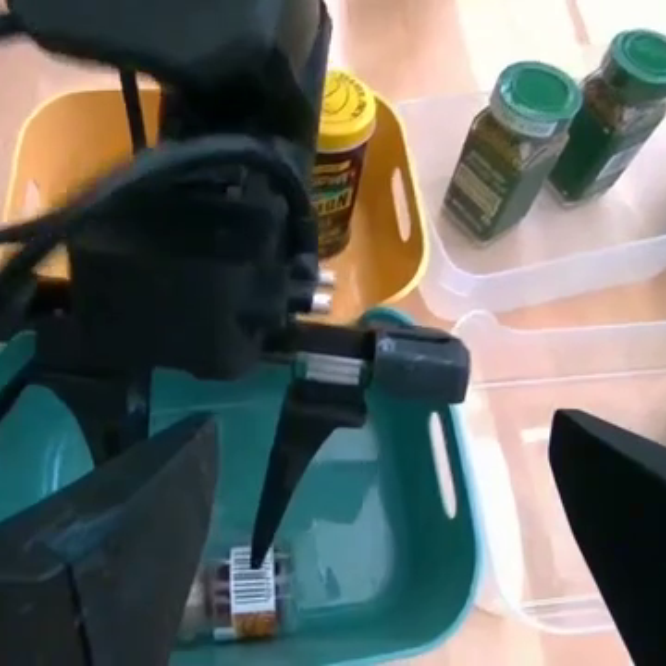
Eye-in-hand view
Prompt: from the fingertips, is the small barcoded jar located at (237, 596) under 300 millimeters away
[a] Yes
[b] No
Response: [a] Yes

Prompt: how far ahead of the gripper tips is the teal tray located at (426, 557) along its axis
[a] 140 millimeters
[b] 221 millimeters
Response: [a] 140 millimeters

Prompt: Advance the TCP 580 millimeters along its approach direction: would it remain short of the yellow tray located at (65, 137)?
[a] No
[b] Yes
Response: [a] No

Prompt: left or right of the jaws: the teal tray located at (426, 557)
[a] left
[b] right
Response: [b] right

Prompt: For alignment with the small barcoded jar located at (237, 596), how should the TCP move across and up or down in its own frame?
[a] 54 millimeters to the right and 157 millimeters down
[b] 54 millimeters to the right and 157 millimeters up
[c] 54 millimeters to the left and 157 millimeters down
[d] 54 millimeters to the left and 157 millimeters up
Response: [c] 54 millimeters to the left and 157 millimeters down

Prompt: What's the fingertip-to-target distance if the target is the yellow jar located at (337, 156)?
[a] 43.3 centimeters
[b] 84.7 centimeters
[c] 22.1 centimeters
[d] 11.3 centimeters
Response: [c] 22.1 centimeters

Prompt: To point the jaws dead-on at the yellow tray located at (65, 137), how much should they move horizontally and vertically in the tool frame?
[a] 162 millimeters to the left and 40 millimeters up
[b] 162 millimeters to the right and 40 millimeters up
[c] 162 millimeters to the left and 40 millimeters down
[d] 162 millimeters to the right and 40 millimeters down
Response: [a] 162 millimeters to the left and 40 millimeters up

